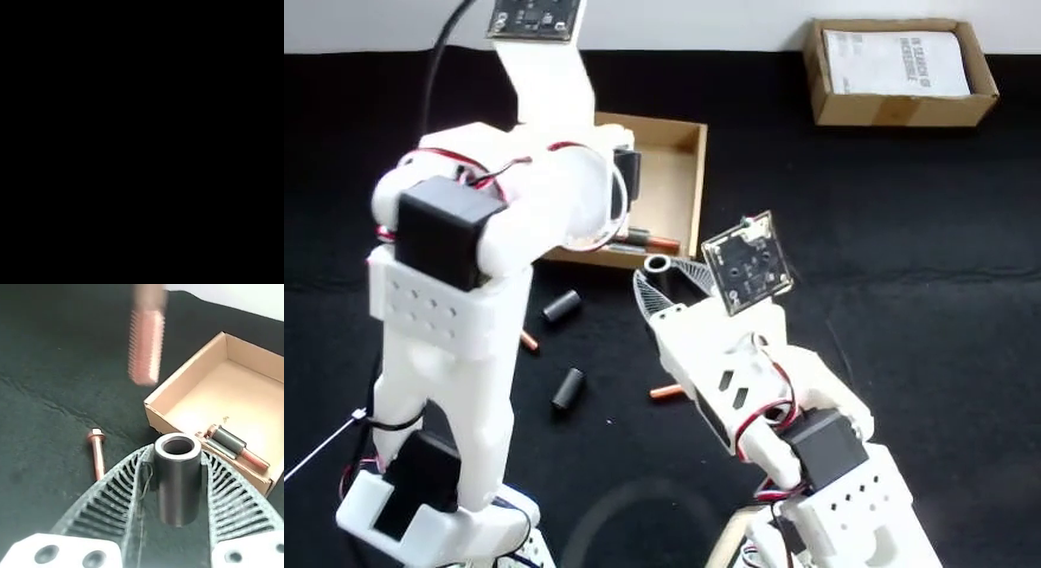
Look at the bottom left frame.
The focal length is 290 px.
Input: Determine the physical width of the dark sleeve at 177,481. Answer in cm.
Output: 1.8 centimetres
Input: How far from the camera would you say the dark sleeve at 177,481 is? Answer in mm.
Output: 118 millimetres
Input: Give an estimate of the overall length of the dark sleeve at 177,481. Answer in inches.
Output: 1.7 inches
